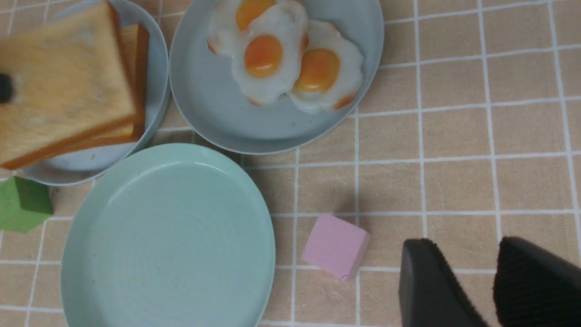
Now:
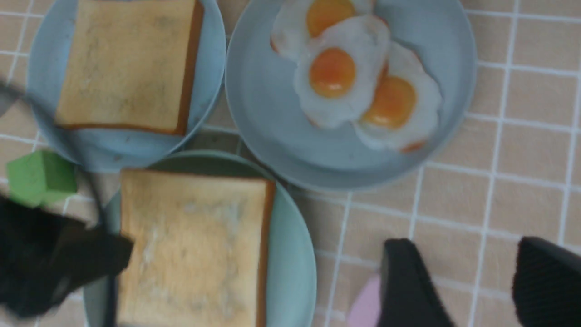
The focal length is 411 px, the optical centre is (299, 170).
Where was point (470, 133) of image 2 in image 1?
[393, 80]
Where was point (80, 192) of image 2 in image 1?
[56, 213]
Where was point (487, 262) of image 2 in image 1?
[431, 188]
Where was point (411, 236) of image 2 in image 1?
[357, 180]
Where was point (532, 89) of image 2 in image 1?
[438, 32]
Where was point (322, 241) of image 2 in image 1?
[279, 205]
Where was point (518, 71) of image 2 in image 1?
[425, 20]
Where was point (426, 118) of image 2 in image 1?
[350, 75]
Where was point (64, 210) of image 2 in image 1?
[43, 231]
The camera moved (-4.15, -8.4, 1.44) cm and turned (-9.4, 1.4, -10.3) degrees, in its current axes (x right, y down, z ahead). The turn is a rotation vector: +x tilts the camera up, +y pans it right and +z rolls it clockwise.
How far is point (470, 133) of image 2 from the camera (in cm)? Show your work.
Same point in image 1: (393, 80)
Lens distortion: small
With the camera's turn undone = (393, 80) rotated by (9.4, -1.4, 10.3) degrees = (408, 26)
Shift in y = 26 - 133 = -107 px
Pixels from centre = 26 - 170 = -144 px
Depth = (focal length * move down - pixels from centre * move ahead) / shift = (411 * (-8.4) - (-144) * 1.44) / (-107) = (-3452.4 - (-207.36)) / (-107) = -3245.04 / (-107) = 30.3 cm
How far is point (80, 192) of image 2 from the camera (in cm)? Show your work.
Same point in image 1: (56, 213)
Lens distortion: small
With the camera's turn undone = (56, 213) rotated by (9.4, -1.4, 10.3) degrees = (43, 100)
Shift in y = 100 - 192 = -92 px
Pixels from centre = 100 - 170 = -70 px
Depth = (focal length * move down - pixels from centre * move ahead) / shift = (411 * (-8.4) - (-70) * 1.44) / (-92) = (-3452.4 - (-100.8)) / (-92) = -3351.6 / (-92) = 36.4 cm
